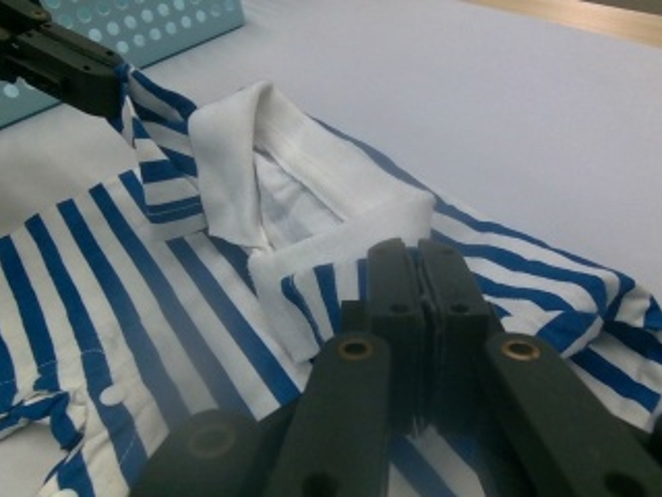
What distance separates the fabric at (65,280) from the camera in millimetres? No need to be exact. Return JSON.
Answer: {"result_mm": 241}
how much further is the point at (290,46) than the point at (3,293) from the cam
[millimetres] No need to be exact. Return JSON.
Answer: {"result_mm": 151}
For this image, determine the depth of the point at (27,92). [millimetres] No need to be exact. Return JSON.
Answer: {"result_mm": 374}
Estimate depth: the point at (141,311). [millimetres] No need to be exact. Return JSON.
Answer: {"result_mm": 216}
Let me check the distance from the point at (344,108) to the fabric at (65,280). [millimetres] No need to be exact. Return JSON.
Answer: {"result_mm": 196}
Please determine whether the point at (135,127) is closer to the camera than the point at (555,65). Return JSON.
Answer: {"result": true}
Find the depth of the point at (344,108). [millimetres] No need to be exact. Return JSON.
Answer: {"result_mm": 309}
